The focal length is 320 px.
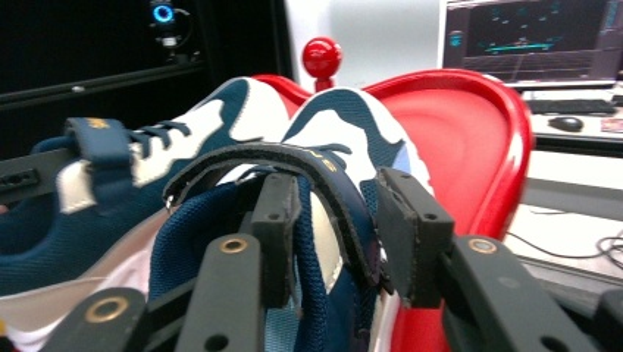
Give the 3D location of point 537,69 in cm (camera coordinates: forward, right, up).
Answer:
(124.3, 89.3, 42.1)

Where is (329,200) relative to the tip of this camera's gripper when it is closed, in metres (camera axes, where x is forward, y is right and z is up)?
(-0.021, -0.003, 0.001)

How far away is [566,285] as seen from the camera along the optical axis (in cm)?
135.0

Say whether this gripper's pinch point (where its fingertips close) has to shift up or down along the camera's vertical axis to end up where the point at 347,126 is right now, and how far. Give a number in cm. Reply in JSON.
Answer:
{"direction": "up", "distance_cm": 3.2}

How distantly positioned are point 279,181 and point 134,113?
120.5 centimetres

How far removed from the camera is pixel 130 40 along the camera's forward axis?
1085 millimetres

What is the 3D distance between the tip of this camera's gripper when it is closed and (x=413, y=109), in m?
0.141

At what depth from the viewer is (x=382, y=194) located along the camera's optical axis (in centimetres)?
9.3

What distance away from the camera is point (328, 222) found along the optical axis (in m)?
0.091

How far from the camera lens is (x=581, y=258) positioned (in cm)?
147.5

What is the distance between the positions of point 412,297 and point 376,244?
0.023m

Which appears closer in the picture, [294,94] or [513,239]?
[294,94]

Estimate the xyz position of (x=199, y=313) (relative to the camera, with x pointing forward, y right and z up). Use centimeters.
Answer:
(5.1, -1.8, -2.2)

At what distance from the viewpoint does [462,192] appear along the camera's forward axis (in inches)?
6.75

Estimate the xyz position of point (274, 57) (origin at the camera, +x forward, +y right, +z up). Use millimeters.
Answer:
(1340, -152, 500)

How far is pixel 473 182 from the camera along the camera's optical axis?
0.563ft

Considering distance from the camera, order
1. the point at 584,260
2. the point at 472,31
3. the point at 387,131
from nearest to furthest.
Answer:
the point at 387,131 → the point at 472,31 → the point at 584,260

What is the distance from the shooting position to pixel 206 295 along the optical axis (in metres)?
0.055

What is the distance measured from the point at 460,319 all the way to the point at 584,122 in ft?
4.278

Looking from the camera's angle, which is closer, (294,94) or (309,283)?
(309,283)

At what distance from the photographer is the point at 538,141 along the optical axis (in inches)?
31.39

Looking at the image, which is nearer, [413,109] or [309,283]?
[309,283]

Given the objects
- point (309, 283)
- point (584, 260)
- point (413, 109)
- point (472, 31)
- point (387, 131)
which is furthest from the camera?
point (584, 260)

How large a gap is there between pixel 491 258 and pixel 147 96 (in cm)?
127.5

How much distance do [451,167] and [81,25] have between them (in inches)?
46.57

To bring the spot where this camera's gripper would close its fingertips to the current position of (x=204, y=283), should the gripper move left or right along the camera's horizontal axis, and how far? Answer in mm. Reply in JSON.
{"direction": "left", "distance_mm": 28}

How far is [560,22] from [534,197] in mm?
730
